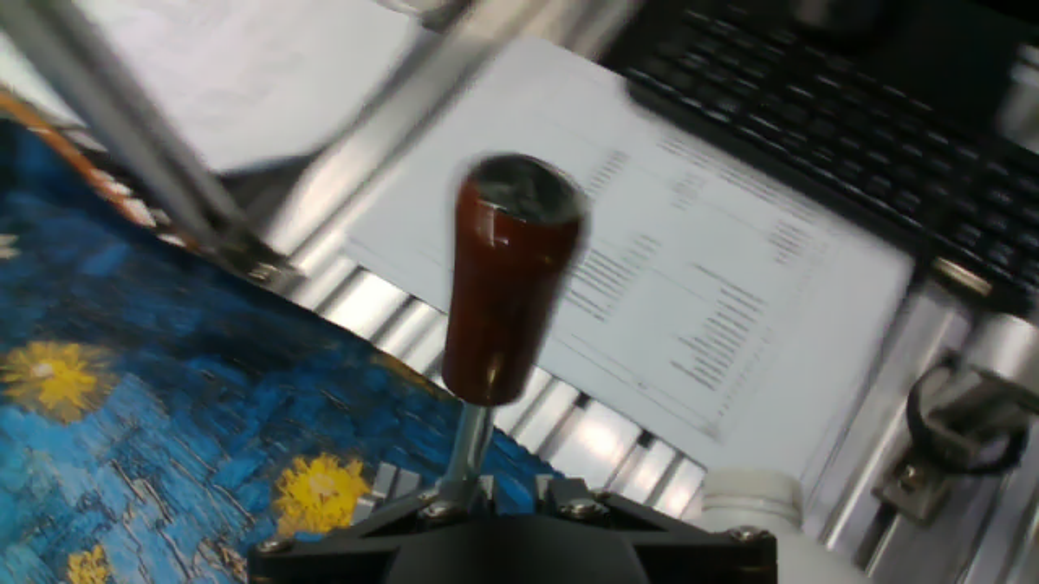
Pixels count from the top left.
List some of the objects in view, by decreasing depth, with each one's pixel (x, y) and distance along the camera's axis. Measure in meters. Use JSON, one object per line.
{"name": "white printed paper", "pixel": [247, 83], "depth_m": 0.520}
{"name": "black keyboard", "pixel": [802, 114], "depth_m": 0.472}
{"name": "white printed paper", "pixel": [723, 310], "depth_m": 0.431}
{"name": "blue painted mat", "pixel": [164, 414], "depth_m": 0.407}
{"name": "white plastic bottle", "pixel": [771, 502], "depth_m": 0.292}

